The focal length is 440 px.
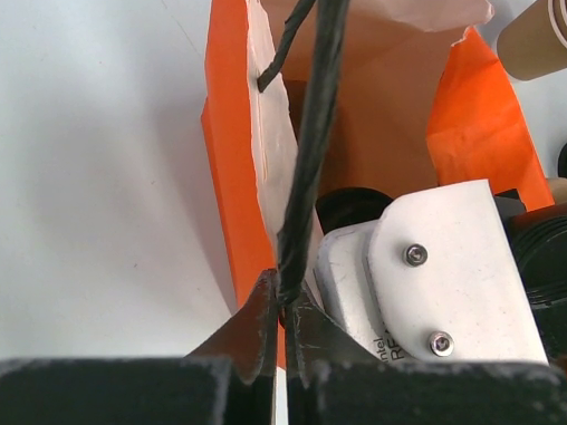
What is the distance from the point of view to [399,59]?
0.795 feet

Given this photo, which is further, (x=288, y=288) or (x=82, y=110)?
(x=82, y=110)

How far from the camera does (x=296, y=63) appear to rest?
30.7cm

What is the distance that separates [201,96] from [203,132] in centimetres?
3.3

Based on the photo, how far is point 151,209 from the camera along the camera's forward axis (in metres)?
0.37

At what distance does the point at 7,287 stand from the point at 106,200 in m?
0.10

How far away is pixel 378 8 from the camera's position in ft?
0.70

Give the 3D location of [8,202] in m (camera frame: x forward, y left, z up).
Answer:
(0.341, 0.215, 0.008)

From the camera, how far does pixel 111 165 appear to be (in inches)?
14.37

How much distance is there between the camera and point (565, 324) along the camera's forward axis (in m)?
0.15

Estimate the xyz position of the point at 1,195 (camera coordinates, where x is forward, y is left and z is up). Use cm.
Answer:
(34.0, 22.0, 1.3)

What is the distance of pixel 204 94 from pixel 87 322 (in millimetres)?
218

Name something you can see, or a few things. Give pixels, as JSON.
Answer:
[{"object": "cord", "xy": [287, 302]}]

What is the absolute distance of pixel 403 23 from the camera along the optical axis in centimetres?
22.2

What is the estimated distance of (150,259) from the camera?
366 millimetres

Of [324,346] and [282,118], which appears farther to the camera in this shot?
[282,118]

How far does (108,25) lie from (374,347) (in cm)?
37.5

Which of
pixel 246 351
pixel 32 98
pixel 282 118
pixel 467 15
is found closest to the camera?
pixel 246 351
